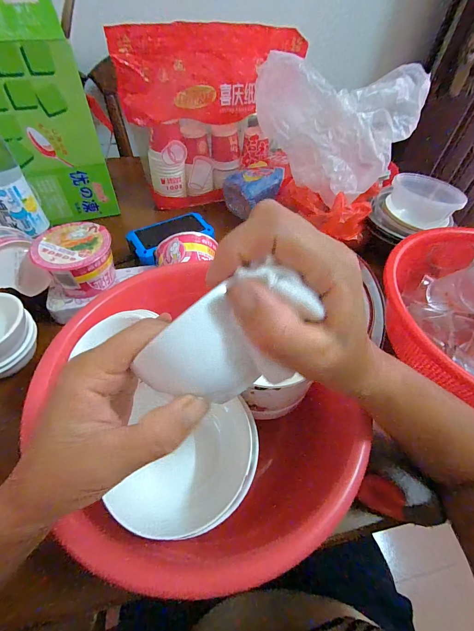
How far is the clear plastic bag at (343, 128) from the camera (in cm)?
49.8
